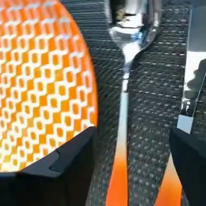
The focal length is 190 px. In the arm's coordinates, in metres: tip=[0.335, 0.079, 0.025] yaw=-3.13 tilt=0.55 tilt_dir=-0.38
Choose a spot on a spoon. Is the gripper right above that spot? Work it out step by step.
Spoon: pixel (127, 34)
Where the gripper would land: (152, 124)
Gap right in the image ≈ -0.015 m
Gap up in the image ≈ 0.061 m
Image right, in the arm's axes = (cos(yaw), sin(yaw)) = (cos(-3.13), sin(-3.13)) = (-1.000, -0.012)
Image up, in the arm's axes = (-sin(yaw), cos(yaw)) = (0.012, -1.000)
Move = gap right · image right + gap up · image up = -0.015 · (-1.000, -0.012) + 0.061 · (0.012, -1.000) = (0.016, -0.061) m
Goal = tip + move = (0.335, 0.079) + (0.016, -0.061) = (0.351, 0.018) m
Distance to move = √(0.016² + (-0.061)²) = 0.063 m
Lined up (within 0.02 m)? 0.063 ≥ 0.02, so no
